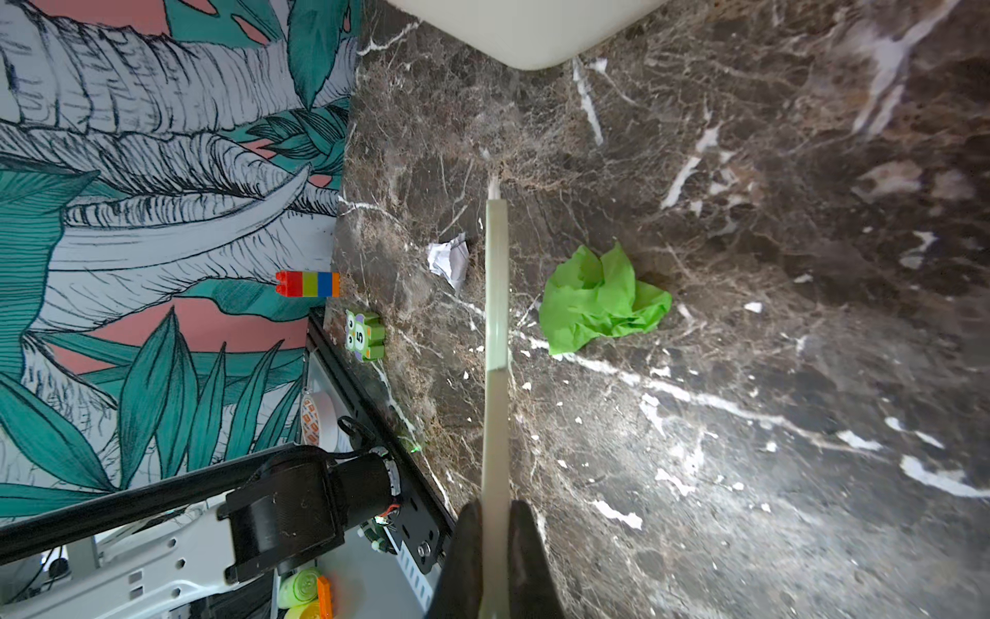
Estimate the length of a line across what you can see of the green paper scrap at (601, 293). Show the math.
Actual size ~ 5.3 cm
Endpoints: (590, 250), (612, 336)
Apparent size = sqrt((612 - 590)**2 + (336 - 250)**2) = 89 px
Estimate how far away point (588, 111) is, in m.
0.212
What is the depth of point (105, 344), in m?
0.436
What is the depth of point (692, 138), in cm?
17.3
